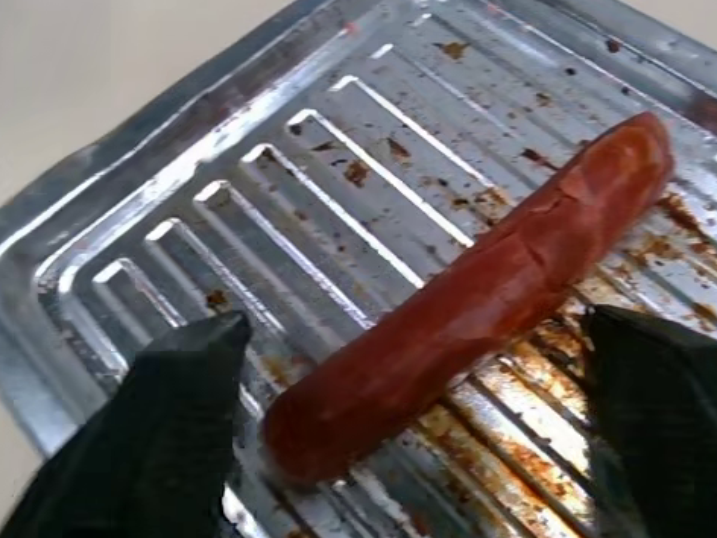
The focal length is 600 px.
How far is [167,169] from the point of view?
0.138 metres

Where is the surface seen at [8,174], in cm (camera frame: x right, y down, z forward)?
(-8.7, -2.4, 15.4)

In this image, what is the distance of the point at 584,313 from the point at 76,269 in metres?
0.104

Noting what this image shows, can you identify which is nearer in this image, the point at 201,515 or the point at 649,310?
the point at 201,515

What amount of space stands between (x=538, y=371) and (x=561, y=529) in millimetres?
27

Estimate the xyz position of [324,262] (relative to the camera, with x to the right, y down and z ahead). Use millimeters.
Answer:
(-7, -1, 127)

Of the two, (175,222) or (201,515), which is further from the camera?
(175,222)

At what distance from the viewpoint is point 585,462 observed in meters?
0.097

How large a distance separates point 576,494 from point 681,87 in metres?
0.094

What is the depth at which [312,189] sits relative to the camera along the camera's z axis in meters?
0.135

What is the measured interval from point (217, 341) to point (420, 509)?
4.4 centimetres

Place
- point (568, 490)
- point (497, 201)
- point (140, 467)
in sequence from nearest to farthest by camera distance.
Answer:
point (140, 467)
point (568, 490)
point (497, 201)

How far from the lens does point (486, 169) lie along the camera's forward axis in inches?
5.20

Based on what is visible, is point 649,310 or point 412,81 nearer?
point 649,310

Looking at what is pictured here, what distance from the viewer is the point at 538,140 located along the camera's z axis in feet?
0.439

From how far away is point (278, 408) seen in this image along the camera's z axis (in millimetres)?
99

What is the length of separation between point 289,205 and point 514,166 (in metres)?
0.050

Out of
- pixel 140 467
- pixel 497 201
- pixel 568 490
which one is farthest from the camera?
pixel 497 201

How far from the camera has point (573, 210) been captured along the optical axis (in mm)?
106

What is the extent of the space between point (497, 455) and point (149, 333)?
7.0 cm

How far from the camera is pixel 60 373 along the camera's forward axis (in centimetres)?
11.4

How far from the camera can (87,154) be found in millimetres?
134

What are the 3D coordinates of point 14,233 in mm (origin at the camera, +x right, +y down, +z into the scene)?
(-70, -7, 126)
